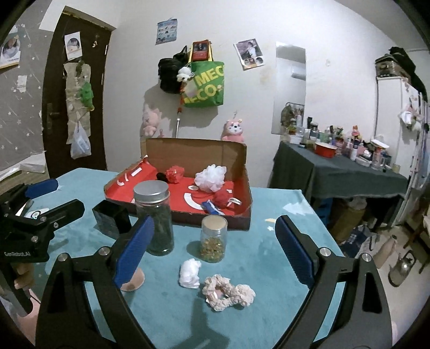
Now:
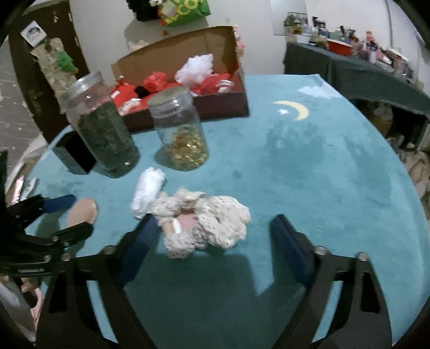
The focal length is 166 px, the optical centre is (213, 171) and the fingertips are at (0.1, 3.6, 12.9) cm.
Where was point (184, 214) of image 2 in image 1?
[217, 287]
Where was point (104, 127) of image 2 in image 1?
[163, 225]
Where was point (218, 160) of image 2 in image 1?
[230, 258]
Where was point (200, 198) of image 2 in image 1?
[229, 283]
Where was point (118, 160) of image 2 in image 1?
[162, 246]
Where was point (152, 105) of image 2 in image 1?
[205, 227]
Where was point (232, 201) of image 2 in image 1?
[248, 287]
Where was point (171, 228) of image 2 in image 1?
[213, 296]
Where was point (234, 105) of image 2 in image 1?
[242, 224]
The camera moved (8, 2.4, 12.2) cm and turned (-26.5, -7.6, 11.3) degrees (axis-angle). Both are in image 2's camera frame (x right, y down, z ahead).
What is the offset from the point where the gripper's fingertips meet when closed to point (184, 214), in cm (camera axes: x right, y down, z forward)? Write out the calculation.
Same point in image 1: (217, 287)
Lens distortion: too large to triangulate
Depth ≈ 12.5 cm
Right of the camera ≈ -2.3 cm
Down from the camera ≈ 3.4 cm
From the fingertips = (right, down, depth) - fingertips = (-2.3, 3.4, 12.5) - (0.1, 3.6, 12.9) = (-2.4, -0.2, -0.4) cm
If I closed now, would that point be between the fingertips? maybe
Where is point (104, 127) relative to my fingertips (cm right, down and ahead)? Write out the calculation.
Same point in image 1: (163, 225)
Lens distortion: too large to triangulate
Depth ≈ 14.7 cm
Right of the camera ≈ -11.7 cm
Down from the camera ≈ -4.7 cm
From the fingertips = (right, down, depth) - fingertips = (-11.7, -4.7, 14.7) - (0.1, 3.6, 12.9) = (-11.8, -8.3, 1.8) cm
If I closed now, would that point be between the fingertips? no
